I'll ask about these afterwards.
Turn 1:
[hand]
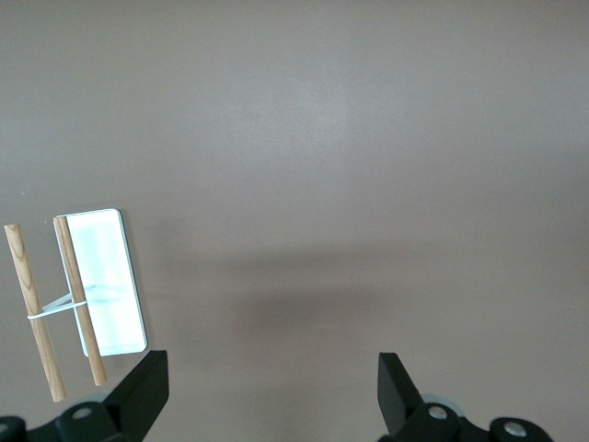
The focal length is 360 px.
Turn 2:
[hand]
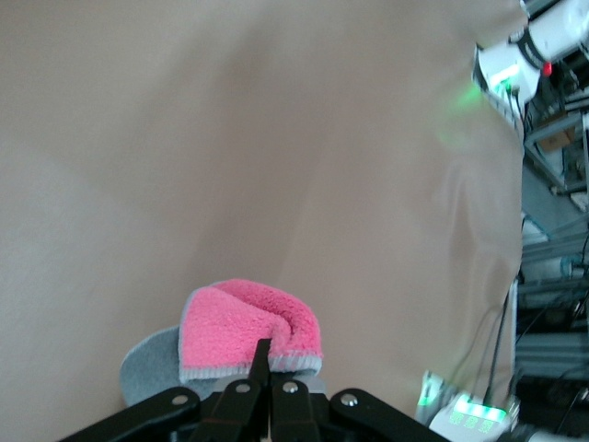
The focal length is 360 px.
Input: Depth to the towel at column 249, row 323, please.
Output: about 6.8 inches
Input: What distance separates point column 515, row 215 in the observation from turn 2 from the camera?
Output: about 36.9 inches
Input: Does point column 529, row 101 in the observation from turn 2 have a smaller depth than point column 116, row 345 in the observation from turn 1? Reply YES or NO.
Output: NO
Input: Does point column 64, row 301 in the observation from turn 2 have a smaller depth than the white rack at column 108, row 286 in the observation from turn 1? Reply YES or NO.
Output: YES
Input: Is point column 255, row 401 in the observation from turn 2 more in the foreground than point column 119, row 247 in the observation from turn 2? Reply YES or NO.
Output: YES
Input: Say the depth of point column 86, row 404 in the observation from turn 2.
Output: about 13.8 inches
